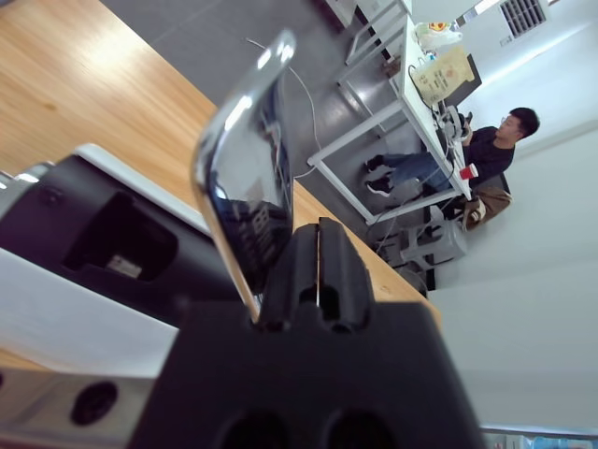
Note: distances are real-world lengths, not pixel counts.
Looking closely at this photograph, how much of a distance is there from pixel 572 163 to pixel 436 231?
128.3 cm

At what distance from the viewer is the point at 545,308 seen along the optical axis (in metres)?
1.799

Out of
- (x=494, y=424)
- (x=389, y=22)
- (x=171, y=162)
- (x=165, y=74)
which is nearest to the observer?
(x=171, y=162)

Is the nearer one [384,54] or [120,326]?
[120,326]

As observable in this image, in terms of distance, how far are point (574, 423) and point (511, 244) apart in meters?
1.311

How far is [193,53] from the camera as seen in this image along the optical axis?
4.816 feet

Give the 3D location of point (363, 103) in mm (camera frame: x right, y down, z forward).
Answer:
(593, -1396, 2884)

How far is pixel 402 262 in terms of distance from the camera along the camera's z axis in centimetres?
235.8

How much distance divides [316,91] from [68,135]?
2300mm

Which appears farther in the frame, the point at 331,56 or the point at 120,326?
the point at 331,56

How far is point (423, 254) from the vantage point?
7.948 feet

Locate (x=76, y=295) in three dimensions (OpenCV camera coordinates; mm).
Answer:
(-93, 23, 111)

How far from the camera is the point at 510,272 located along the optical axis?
2.165m

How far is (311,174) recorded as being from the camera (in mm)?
1906

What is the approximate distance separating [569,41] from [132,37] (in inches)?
186.27

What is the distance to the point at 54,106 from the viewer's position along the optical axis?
0.299m

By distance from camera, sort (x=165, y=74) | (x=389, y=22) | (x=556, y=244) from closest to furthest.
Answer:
(x=165, y=74)
(x=556, y=244)
(x=389, y=22)

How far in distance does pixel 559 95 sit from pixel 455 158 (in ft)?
7.452

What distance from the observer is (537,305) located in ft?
6.022

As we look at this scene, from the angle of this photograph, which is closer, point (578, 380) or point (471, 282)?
point (578, 380)

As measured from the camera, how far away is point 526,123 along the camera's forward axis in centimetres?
190.1

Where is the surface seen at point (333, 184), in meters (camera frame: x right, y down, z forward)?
(0.193, -0.390, 2.046)

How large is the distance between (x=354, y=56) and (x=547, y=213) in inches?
93.63
